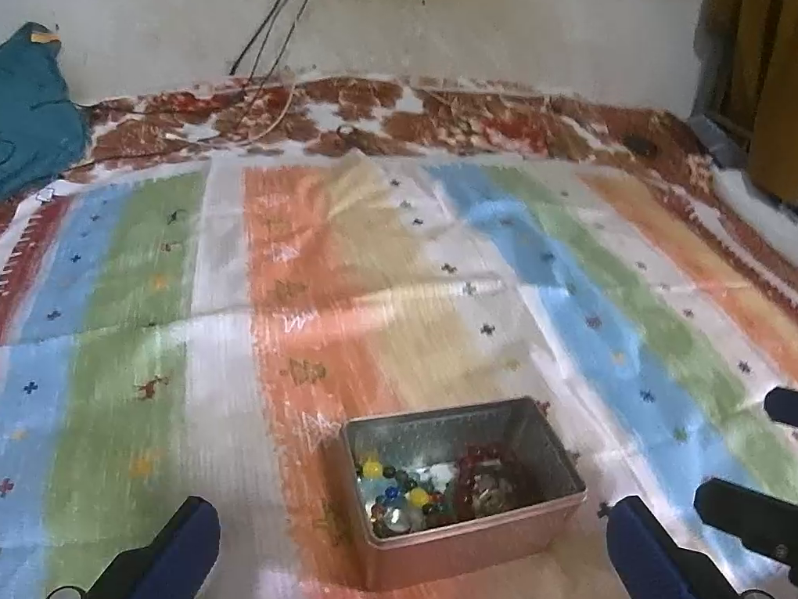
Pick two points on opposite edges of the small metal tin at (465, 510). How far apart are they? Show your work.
Actual size: about 11.0 cm
Edges: (443, 409), (478, 568)
Size in pixels = sqrt((478 - 443)^2 + (568 - 409)^2) = 163 px
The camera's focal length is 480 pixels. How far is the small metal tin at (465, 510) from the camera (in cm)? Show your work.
Depth = focal length * actual size / size in pixels = 480 * 11.0 / 163 = 32.4 cm
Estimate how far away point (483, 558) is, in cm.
29.0
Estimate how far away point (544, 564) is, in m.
0.306
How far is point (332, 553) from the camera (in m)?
0.296
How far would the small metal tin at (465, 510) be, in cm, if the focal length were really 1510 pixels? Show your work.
Depth = focal length * actual size / size in pixels = 1510 * 11.0 / 163 = 101.9 cm
